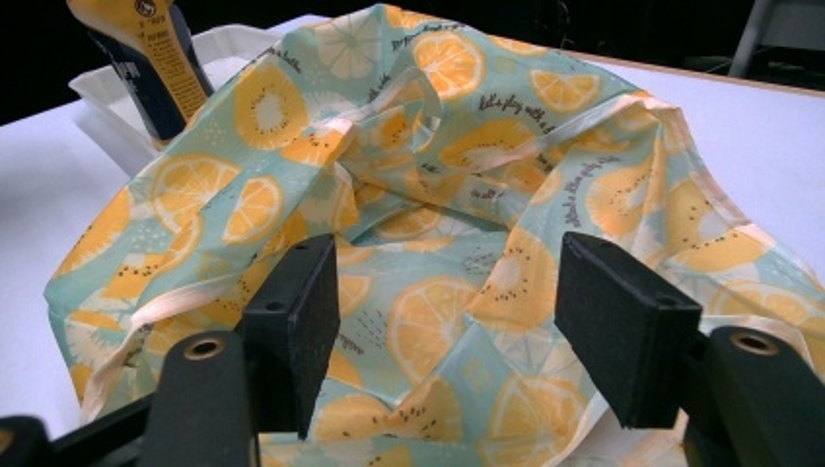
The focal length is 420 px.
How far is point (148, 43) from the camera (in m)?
0.268
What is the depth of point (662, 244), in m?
0.163
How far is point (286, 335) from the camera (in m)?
0.068
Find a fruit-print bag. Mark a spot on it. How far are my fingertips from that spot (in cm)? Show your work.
Where the fingertips would meet: pixel (445, 258), depth ≈ 11.2 cm
Fruit-print bag: pixel (467, 195), depth ≈ 22.4 cm
Forward = object depth - fingertip depth = 22.4 - 11.2 = 11.2 cm
Right of the fingertips ≈ 2.1 cm
Down from the fingertips ≈ -2.6 cm
Straight-line distance = sqrt(forward^2 + right^2 + down^2) = sqrt(11.2^2 + 2.1^2 + (-2.6)^2) = 11.7 cm
